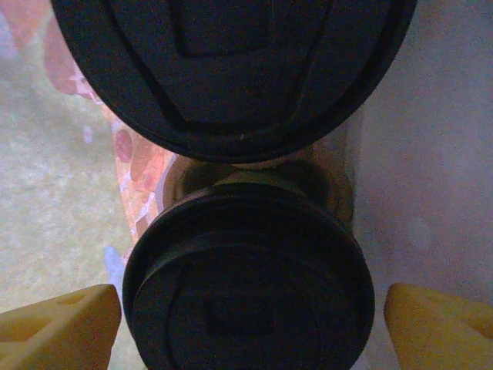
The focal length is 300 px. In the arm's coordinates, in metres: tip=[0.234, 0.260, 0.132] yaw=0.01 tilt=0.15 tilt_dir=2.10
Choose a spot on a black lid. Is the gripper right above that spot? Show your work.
Black lid: pixel (239, 81)
Where the gripper would land: (252, 300)
Offset right in the image: about -0.002 m
Offset up in the image: about 0.063 m
Image right, in the arm's axes = (cos(yaw), sin(yaw)) = (cos(0.01), sin(0.01)) = (1.000, 0.010)
Image up, in the arm's axes = (-sin(yaw), cos(yaw)) = (-0.010, 1.000)
Move = offset right * image right + offset up * image up = -0.002 * (1.000, 0.010) + 0.063 * (-0.010, 1.000) = (-0.003, 0.063) m
New position = tip + move = (0.234, 0.260) + (-0.003, 0.063) = (0.231, 0.323) m
Length of the move = sqrt((-0.003)^2 + 0.063^2) = 0.063 m
Lined up (within 0.02 m)? 0.063 >= 0.02, so no
